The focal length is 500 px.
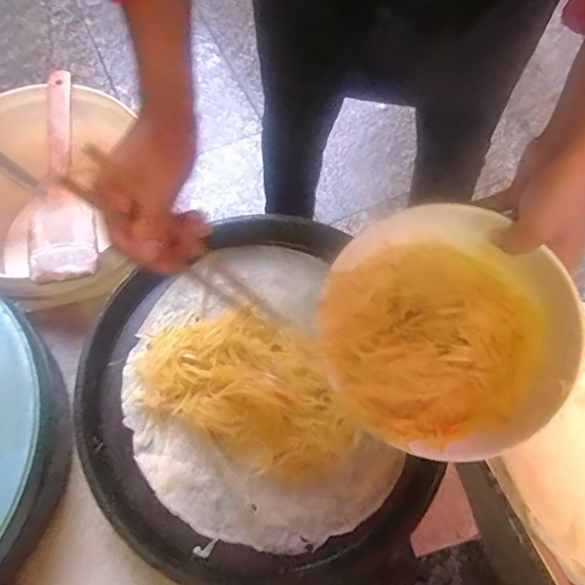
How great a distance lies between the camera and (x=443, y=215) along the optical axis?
42.6 centimetres

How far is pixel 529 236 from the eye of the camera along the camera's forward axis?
37.1 cm

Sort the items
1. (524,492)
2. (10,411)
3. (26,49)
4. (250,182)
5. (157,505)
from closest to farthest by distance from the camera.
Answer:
(10,411) < (157,505) < (524,492) < (250,182) < (26,49)

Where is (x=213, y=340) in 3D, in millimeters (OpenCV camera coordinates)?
(-80, 48, 503)

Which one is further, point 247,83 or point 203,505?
point 247,83

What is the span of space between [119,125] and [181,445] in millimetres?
428

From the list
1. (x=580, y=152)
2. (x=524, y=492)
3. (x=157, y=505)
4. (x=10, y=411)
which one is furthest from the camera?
(x=524, y=492)

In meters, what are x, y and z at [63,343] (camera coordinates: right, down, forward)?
(-0.253, 0.055, 0.552)

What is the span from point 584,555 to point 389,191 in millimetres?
810

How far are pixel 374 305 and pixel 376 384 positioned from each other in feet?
0.235

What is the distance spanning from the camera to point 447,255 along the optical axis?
0.448 m

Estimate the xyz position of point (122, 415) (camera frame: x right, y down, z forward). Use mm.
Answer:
(-166, 119, 494)

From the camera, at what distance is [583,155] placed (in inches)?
13.12

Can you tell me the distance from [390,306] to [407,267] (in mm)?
39

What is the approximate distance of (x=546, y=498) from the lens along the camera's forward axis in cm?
51.9

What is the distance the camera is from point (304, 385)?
0.486 m

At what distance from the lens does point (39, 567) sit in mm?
485

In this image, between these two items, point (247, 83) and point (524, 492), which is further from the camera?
point (247, 83)

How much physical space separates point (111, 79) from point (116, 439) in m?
1.077

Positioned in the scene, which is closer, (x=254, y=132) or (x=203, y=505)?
(x=203, y=505)

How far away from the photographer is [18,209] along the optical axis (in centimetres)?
71.3

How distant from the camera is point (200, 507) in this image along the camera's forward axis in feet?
1.540

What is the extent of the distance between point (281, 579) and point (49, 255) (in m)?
0.370
